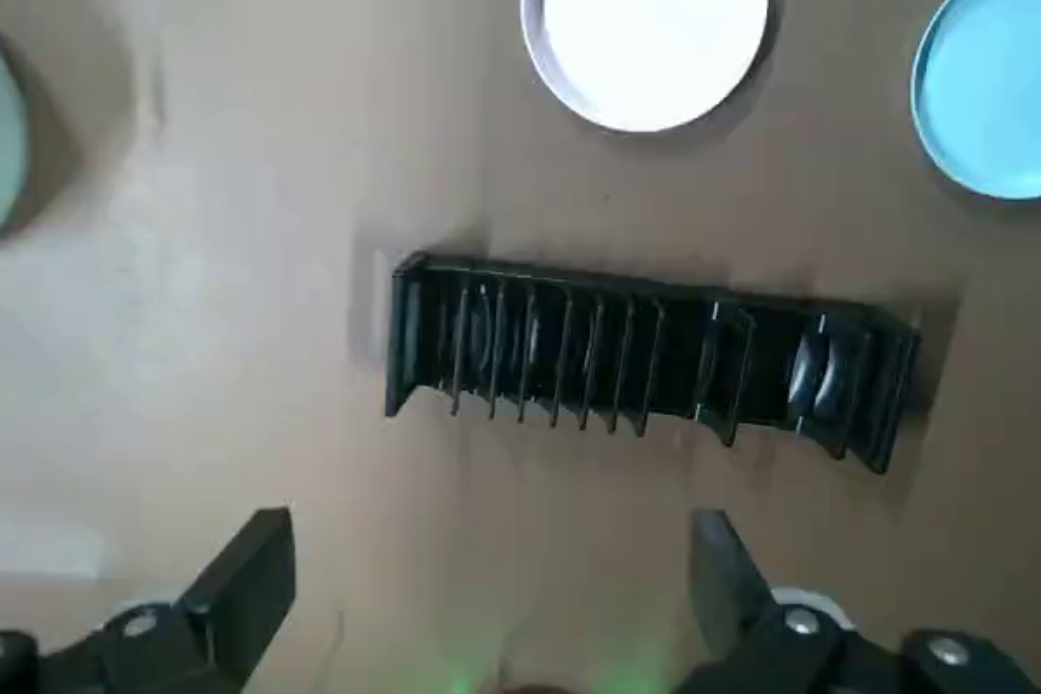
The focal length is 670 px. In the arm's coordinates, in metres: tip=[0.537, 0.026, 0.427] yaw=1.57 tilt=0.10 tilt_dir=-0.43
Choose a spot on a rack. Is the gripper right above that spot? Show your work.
Rack: pixel (642, 366)
Where the gripper would land: (545, 241)
Error right in the image ≈ 0.081 m
Error up in the image ≈ -0.102 m
Image right, in the arm's axes = (cos(yaw), sin(yaw)) = (cos(1.57), sin(1.57)) = (0.001, 1.000)
Image up, in the arm's axes = (-sin(yaw), cos(yaw)) = (-1.000, 0.001)
Move = error right × image right + error up × image up = 0.081 × (0.001, 1.000) + (-0.102) × (-1.000, 0.001) = (0.102, 0.081) m
New position = tip + move = (0.537, 0.026) + (0.102, 0.081) = (0.639, 0.107) m
Length of the move = √(0.102² + 0.081²) = 0.130 m
Lined up (within 0.02 m)? 0.130 ≥ 0.02, so no
